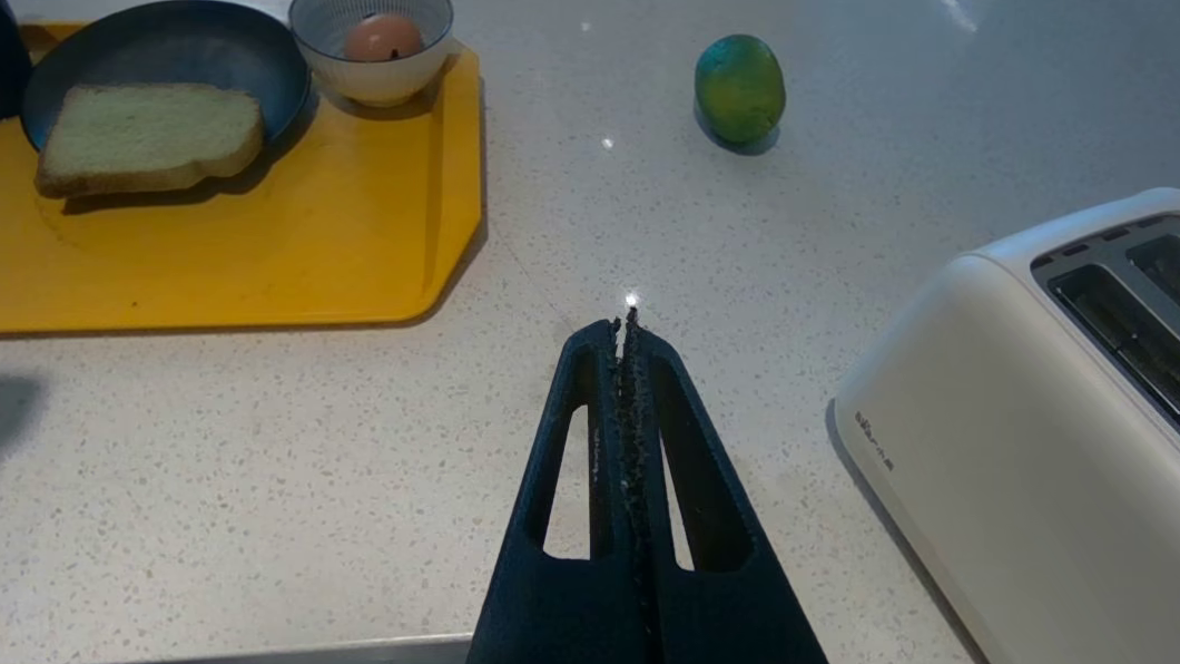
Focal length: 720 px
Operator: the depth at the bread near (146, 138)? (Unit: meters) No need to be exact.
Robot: 0.47
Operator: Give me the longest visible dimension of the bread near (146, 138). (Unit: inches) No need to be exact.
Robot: 5
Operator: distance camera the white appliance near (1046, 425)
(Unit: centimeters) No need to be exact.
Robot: 28
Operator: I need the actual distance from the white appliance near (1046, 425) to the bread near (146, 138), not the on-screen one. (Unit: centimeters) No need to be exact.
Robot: 53
